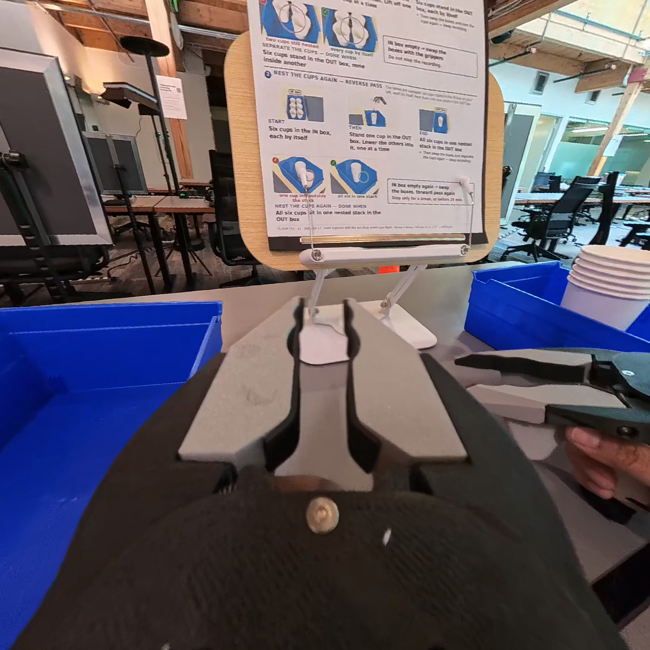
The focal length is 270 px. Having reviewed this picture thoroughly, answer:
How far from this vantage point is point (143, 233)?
3704mm

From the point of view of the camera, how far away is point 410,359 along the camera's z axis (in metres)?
0.092

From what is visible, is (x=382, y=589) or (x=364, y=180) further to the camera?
(x=364, y=180)

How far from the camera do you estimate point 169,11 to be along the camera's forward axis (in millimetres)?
3587

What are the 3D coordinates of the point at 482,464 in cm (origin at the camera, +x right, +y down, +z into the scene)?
(3.6, 3.2, 6.2)

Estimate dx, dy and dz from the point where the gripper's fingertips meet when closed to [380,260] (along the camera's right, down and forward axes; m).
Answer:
(0.065, -0.061, 0.167)

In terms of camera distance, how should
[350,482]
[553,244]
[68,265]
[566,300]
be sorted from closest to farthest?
[350,482], [566,300], [68,265], [553,244]

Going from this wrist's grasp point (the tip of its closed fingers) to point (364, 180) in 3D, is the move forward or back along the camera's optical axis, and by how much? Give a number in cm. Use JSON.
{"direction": "forward", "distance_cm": 16.1}

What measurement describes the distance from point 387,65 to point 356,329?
1.166ft

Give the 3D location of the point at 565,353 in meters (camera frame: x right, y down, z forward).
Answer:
(0.206, 0.025, 0.233)

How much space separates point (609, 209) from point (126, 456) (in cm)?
254.6

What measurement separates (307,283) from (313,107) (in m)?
0.365

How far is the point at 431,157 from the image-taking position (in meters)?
0.331

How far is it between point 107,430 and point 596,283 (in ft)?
1.898

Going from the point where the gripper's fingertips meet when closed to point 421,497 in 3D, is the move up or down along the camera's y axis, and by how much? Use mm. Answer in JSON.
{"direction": "down", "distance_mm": 48}

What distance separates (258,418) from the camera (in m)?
0.072

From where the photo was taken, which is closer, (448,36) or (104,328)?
(104,328)

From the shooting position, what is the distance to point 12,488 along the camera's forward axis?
0.714 feet

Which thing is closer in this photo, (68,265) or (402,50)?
(402,50)

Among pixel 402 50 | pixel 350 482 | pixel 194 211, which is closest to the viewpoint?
pixel 350 482

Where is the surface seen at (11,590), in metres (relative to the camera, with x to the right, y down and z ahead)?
(-0.193, 0.163, 0.168)

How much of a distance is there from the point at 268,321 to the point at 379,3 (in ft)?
1.329

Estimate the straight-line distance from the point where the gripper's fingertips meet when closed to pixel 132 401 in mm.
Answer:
276

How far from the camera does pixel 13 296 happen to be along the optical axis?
79.67 inches

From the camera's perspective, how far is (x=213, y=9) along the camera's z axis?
4.972 metres

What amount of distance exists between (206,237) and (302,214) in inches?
166.71

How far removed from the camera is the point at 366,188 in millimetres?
315
